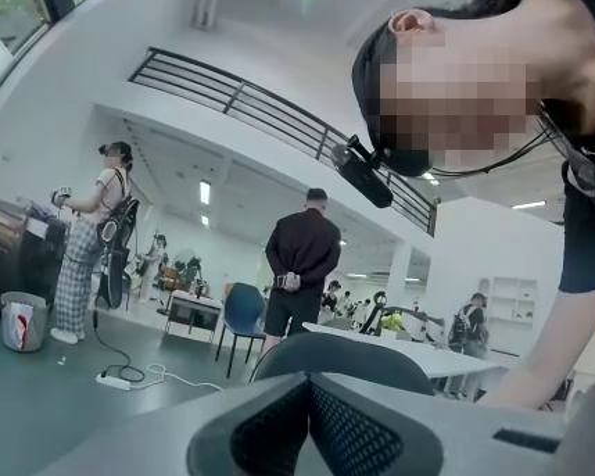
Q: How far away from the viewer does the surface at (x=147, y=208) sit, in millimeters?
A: 4326 mm or so.
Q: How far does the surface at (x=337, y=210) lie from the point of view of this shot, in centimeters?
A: Close to 342.3 cm.
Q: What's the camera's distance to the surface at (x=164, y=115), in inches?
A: Somewhere near 87.9 in.
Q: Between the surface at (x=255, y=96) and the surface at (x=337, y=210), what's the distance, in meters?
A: Approximately 2.185 m.
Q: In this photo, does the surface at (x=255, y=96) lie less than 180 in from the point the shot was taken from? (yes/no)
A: yes
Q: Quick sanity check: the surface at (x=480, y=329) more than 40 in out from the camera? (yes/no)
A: yes
